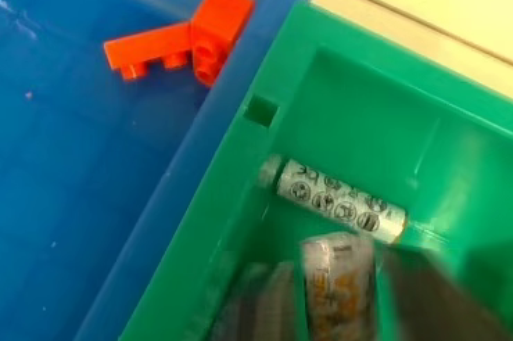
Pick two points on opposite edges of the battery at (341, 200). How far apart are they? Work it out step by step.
Physical size ≈ 1.3 cm
Edge pixels: (334, 218), (348, 185)
Size in pixels = √((348 − 334)² + (218 − 185)²) = 36 px
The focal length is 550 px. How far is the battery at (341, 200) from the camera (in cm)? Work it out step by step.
Distance from the camera = focal length × physical size ÷ size in pixels = 550 × 1.3 ÷ 36 = 19.9 cm
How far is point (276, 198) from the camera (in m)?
0.19
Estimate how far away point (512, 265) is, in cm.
18.9
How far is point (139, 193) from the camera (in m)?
0.20
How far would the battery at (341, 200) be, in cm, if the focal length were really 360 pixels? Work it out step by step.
Distance from the camera = focal length × physical size ÷ size in pixels = 360 × 1.3 ÷ 36 = 13.0 cm
